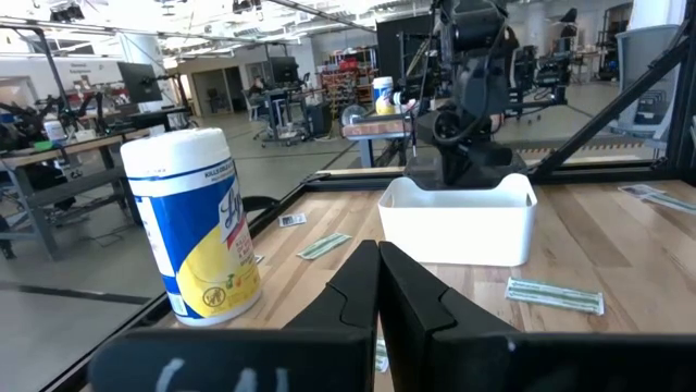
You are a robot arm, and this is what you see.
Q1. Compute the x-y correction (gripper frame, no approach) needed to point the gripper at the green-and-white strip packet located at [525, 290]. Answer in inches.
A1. right by 7.1 in; down by 6.6 in

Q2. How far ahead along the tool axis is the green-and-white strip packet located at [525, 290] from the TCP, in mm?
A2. approx. 230 mm

